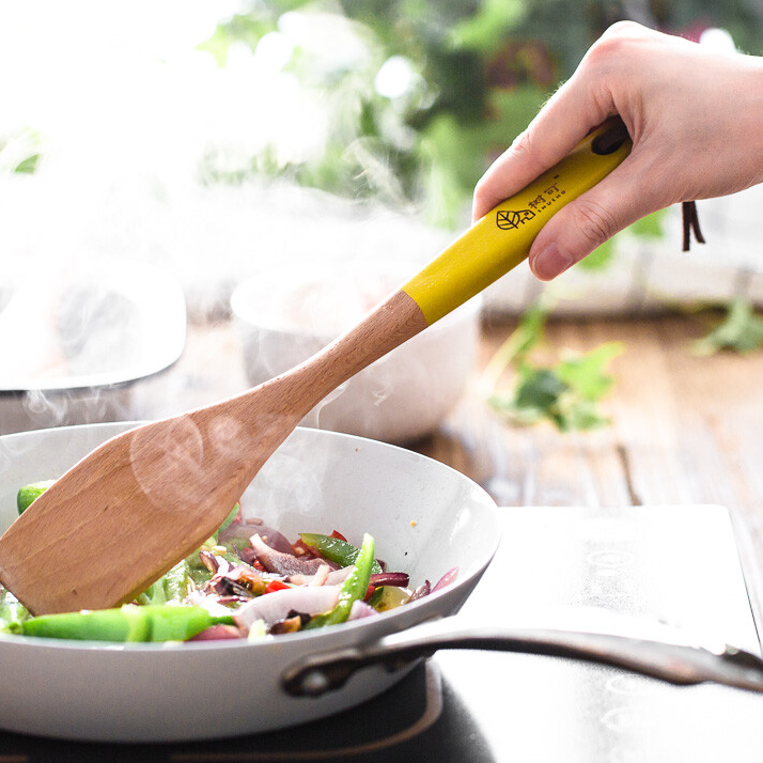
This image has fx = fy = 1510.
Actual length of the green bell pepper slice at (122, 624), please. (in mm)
75 mm
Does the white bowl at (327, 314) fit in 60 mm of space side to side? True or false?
False
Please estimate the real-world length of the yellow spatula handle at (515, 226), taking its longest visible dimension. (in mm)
107 mm
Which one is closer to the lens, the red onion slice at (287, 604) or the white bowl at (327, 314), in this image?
The red onion slice
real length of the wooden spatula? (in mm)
298 mm
